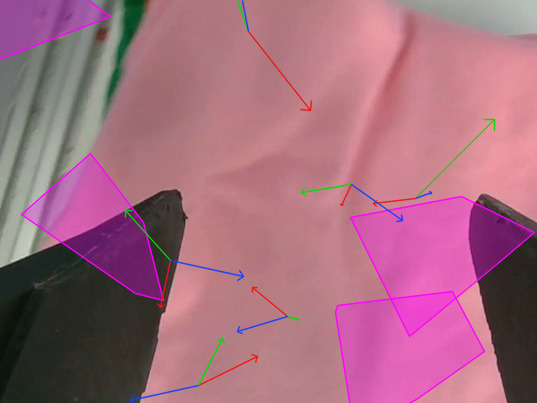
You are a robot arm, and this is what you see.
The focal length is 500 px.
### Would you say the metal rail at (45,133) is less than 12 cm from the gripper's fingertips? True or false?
false

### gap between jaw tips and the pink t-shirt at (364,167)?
roughly 8 cm

